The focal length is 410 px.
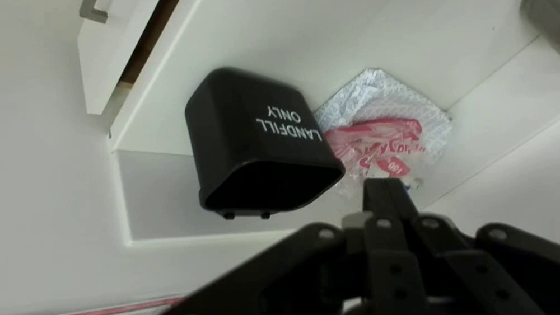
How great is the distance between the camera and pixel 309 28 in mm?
548

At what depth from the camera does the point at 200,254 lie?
639 mm

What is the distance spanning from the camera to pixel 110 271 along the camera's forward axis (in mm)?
552

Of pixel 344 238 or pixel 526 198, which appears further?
pixel 526 198

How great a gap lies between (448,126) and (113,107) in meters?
0.611

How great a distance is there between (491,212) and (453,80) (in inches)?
11.04

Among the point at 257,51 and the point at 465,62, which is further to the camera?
the point at 465,62

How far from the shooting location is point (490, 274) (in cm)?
9.2

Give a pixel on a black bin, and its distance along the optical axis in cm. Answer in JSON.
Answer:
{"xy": [265, 132], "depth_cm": 49.6}

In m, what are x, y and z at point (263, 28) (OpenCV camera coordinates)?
(-0.020, -0.163, 0.523)

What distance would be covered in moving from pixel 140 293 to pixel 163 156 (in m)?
0.221

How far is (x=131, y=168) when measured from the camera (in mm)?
640

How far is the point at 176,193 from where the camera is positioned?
65.9cm

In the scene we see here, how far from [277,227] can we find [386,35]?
0.377 m

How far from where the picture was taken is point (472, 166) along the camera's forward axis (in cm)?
83.7

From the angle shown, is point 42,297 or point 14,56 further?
point 14,56

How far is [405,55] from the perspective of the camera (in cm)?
66.1

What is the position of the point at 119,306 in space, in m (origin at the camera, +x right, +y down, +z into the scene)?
(-0.203, 0.189, 0.533)
